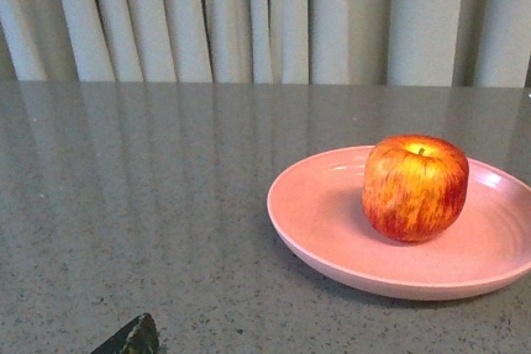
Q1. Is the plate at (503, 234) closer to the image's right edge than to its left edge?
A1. yes

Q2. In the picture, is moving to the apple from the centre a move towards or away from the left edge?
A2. away from

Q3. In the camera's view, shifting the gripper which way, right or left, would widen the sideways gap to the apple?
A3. left

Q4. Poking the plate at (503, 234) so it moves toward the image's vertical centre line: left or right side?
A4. right

